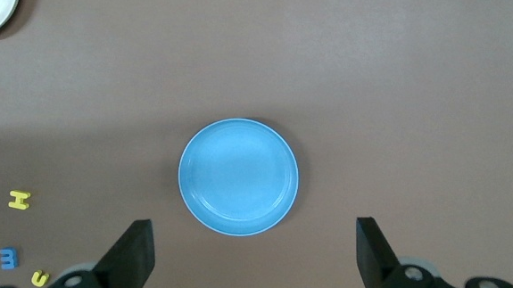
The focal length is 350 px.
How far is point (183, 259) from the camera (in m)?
0.605
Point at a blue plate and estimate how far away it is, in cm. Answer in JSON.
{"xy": [237, 165], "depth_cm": 58.2}
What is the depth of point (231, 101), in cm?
58.0
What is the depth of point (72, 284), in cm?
10.1
